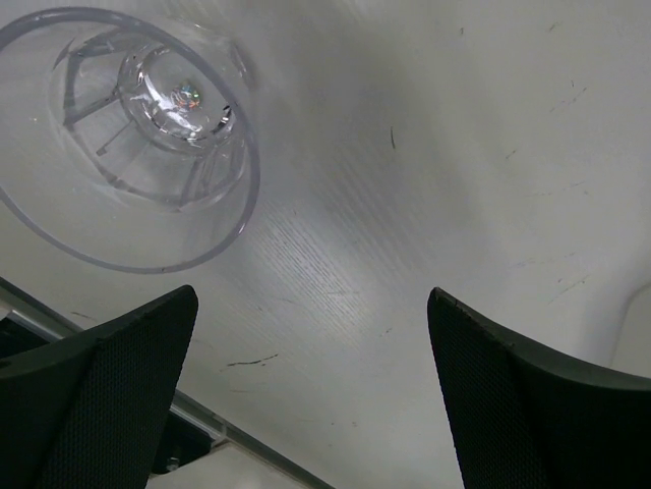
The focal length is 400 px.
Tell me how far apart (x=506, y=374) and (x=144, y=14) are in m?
0.197

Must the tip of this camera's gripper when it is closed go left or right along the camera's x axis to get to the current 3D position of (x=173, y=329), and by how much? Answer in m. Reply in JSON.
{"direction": "left", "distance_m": 0.042}

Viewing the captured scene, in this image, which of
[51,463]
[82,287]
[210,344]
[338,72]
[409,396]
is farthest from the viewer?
[409,396]

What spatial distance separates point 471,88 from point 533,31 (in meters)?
0.036

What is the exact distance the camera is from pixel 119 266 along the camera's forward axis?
250mm

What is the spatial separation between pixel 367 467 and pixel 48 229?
1.181 feet

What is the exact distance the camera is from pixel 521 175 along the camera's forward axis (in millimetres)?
230

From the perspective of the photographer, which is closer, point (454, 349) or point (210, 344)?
point (454, 349)

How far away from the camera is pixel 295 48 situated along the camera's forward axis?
7.32 inches

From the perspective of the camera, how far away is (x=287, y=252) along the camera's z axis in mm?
251

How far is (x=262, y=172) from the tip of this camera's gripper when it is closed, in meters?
0.096

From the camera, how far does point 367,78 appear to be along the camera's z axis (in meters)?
0.195

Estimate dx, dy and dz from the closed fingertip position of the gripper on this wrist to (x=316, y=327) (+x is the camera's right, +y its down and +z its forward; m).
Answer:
(0.000, 0.041, 0.141)

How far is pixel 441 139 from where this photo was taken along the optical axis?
0.215m

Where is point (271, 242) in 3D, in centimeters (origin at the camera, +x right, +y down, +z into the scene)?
(-3.4, -0.3, 24.7)

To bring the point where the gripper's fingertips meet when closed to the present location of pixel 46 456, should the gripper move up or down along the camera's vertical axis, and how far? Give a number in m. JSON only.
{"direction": "down", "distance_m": 0.021}

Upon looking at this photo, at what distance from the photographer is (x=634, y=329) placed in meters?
0.282

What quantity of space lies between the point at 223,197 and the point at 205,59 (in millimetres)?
72

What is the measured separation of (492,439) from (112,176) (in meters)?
0.216

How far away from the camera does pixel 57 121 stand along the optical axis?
19.9cm

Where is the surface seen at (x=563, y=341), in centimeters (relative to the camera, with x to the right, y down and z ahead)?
(18.9, 7.4, 31.6)

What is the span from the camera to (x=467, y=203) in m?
0.238

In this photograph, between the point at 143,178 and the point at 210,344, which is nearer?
the point at 143,178

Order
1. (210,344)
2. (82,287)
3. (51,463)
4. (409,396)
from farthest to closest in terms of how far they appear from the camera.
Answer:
(409,396) → (210,344) → (82,287) → (51,463)

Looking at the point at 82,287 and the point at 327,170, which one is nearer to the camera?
the point at 327,170

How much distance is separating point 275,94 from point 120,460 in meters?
0.165

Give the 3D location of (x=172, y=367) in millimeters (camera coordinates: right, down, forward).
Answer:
(-49, 38, 126)
